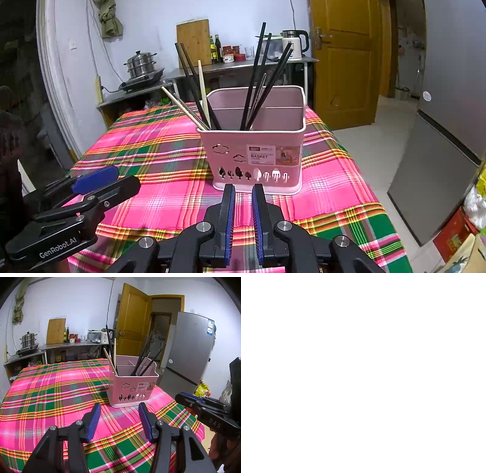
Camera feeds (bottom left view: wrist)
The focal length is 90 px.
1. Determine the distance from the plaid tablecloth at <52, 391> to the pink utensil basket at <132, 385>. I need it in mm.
291
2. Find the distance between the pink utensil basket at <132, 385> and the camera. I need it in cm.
26.1
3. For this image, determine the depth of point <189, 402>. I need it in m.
0.119
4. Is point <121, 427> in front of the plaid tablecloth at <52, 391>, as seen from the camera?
yes
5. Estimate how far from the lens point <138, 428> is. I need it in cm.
22.2
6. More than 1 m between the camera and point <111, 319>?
yes
